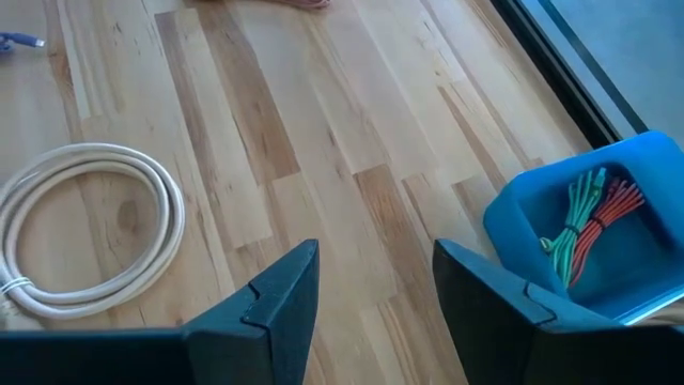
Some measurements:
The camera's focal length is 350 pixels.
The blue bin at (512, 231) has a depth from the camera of 29.0 centimetres.
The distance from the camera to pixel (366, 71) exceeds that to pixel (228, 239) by 8.7 centimetres.
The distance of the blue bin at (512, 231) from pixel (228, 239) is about 24.3 centimetres.
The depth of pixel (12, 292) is 24.8 centimetres.
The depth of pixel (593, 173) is 33.5 centimetres.
